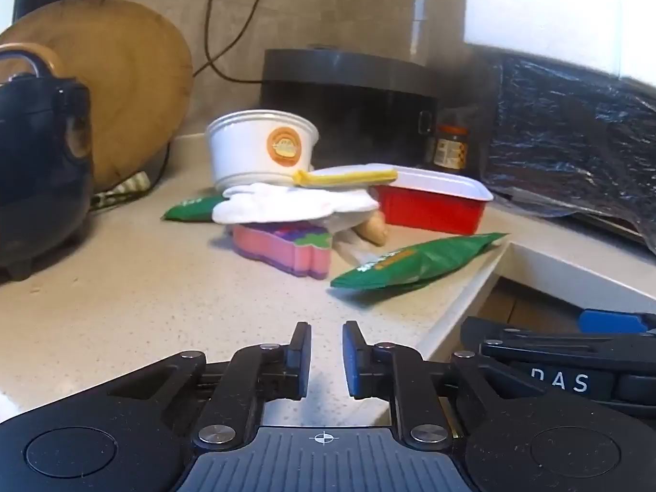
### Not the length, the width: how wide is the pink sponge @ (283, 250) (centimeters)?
4.2 cm

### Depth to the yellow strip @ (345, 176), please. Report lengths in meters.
0.343 m

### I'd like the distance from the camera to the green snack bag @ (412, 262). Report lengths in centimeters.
29.9 cm

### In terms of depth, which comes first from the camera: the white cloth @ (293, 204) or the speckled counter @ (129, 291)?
the speckled counter

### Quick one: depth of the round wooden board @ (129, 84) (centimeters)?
43.7 cm

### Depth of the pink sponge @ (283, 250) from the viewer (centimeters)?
31.4 cm

